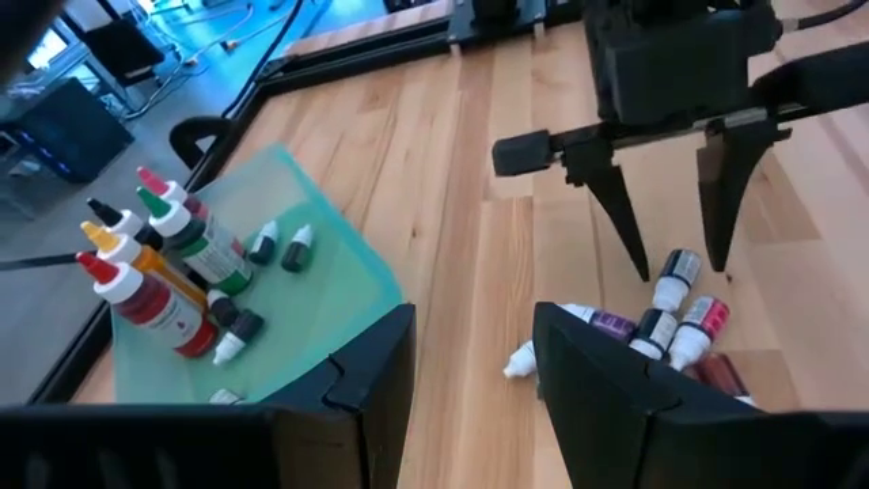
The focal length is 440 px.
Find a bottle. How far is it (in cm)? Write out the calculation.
Position in the image: (155, 307)
Edges: (76, 256), (212, 344)
Size in the image = sqrt((212 - 76)^2 + (344 - 256)^2) = 162 px
Actual size: about 11.7 cm
Depth = focal length * actual size / size in the image = 440 * 11.7 / 162 = 31.8 cm
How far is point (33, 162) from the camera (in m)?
2.812
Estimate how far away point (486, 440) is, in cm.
25.4
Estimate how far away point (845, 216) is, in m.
0.274
